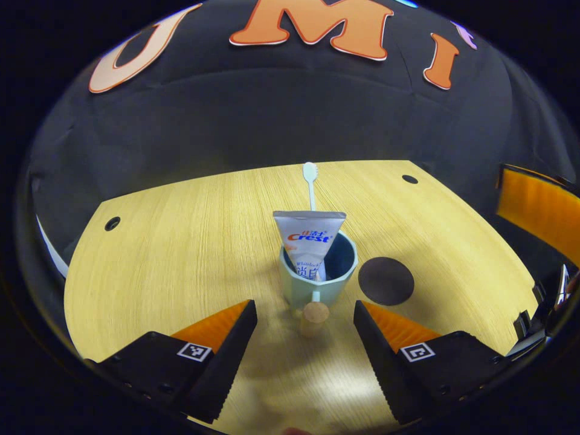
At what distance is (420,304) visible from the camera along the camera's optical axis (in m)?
0.206

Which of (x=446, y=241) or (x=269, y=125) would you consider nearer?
(x=446, y=241)

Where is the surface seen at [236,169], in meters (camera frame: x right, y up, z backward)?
(-0.147, 0.147, -0.491)

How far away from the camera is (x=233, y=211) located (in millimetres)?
375

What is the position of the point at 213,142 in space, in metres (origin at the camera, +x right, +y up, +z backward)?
(-0.191, 0.208, -0.411)

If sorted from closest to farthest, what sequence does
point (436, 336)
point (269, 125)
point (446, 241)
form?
point (436, 336), point (446, 241), point (269, 125)

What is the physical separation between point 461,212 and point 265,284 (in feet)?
1.759

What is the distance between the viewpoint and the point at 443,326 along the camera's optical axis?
0.166 meters

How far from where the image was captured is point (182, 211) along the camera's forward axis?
37.5cm

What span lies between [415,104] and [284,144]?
1.398 feet

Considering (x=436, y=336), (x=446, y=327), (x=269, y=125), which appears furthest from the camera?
(x=269, y=125)

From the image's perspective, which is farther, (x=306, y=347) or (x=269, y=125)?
(x=269, y=125)

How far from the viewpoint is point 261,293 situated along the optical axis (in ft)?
0.770

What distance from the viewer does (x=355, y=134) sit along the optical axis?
45.7cm

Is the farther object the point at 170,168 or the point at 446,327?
the point at 170,168

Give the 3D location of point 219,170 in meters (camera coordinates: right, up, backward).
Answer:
(-0.194, 0.145, -0.480)

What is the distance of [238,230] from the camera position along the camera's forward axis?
0.330 meters

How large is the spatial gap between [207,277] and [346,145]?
491mm

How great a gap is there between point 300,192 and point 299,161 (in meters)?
0.144

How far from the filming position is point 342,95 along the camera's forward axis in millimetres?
360

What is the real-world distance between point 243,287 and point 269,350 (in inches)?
4.05

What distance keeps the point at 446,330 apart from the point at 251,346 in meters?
0.277

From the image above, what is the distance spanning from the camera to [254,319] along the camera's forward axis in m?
0.133
